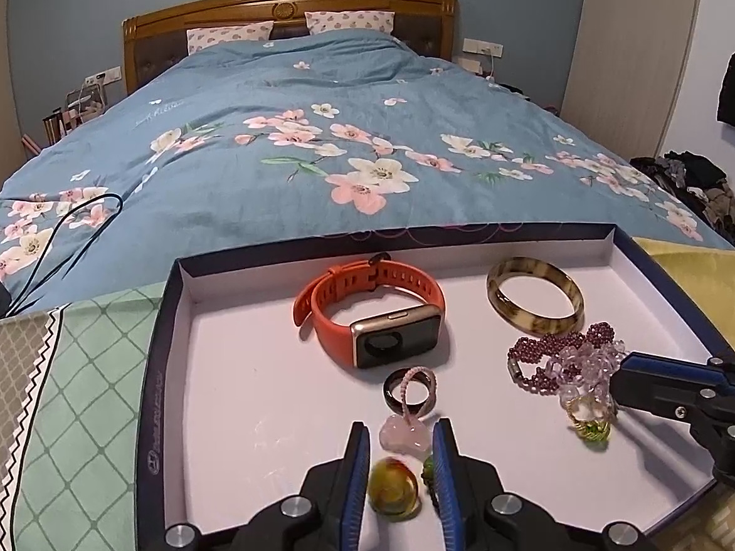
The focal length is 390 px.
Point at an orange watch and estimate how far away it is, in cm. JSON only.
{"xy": [397, 335], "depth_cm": 17.0}
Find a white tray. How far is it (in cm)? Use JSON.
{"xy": [247, 389], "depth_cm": 16.3}
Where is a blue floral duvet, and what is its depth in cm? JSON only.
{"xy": [414, 163], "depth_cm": 52.0}
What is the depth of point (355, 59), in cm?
128.8
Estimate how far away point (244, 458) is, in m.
0.140
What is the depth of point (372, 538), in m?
0.124
